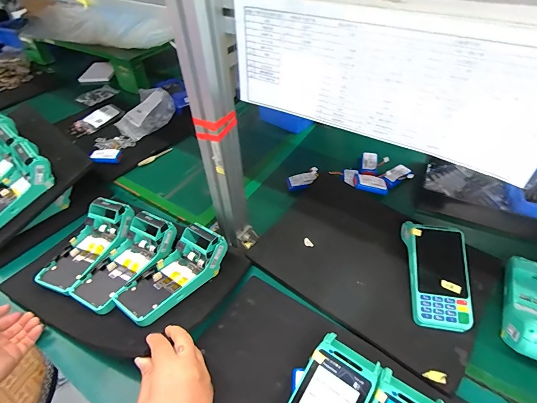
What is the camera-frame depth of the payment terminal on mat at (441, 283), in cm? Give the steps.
Edges: (431, 225), (446, 331)
Physical span across the view: about 16.3 cm
Span in the image = sqrt((446 - 431)^2 + (331 - 225)^2) = 107 px
Focal length: about 310 px
Depth = focal length * physical span / span in the image = 310 * 16.3 / 107 = 47.2 cm
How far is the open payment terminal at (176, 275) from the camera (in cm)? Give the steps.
Edges: (130, 319), (219, 234)
Physical span across the view: about 19.1 cm
Span in the image = sqrt((219 - 130)^2 + (319 - 234)^2) = 123 px
Depth = focal length * physical span / span in the image = 310 * 19.1 / 123 = 48.1 cm
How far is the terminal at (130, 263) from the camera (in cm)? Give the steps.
Edges: (165, 219), (90, 308)
Physical span across the view: about 19.1 cm
Span in the image = sqrt((165 - 90)^2 + (308 - 219)^2) = 116 px
Depth = focal length * physical span / span in the image = 310 * 19.1 / 116 = 51.0 cm
